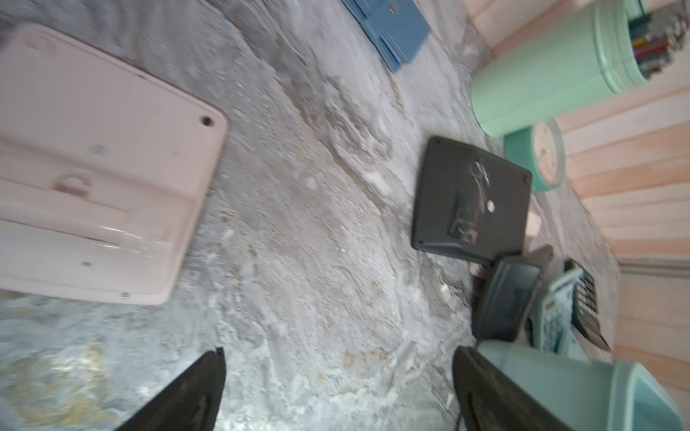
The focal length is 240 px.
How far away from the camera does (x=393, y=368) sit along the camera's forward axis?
26.4 cm

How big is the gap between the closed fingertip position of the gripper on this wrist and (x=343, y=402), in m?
0.180

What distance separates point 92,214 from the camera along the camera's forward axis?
135 mm

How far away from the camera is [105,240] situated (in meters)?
0.138

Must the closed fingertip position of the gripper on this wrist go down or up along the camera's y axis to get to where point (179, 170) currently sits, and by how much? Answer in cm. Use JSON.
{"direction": "up", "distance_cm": 8.3}

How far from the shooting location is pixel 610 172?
1.654ft

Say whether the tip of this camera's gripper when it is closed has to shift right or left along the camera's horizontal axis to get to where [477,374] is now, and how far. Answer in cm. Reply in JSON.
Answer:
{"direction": "right", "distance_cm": 4.4}

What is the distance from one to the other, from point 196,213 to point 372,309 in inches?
7.32

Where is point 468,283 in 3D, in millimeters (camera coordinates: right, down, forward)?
(179, 82, 332)

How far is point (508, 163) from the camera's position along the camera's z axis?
0.304 m

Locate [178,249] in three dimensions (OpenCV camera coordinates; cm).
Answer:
(-10.4, 1.8, 15.8)

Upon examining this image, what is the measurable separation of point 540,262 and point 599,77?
0.650ft

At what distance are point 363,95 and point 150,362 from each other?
0.290 metres

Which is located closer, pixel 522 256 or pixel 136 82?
pixel 136 82

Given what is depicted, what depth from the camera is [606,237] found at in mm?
631

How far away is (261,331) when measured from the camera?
0.663 feet

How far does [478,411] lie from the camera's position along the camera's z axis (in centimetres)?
7.9

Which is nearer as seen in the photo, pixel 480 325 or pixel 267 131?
pixel 267 131

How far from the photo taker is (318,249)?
0.230 metres

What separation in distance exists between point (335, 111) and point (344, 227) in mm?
112

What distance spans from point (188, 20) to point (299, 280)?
0.218 metres

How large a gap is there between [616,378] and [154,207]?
385 mm

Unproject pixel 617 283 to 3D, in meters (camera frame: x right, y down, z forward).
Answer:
(0.717, 0.151, 0.618)

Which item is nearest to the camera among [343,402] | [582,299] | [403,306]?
[343,402]

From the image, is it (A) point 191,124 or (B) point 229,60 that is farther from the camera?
(B) point 229,60

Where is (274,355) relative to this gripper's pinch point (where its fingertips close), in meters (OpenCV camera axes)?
(-0.054, 0.057, 0.110)

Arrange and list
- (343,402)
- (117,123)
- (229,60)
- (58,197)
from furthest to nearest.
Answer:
(343,402), (229,60), (117,123), (58,197)
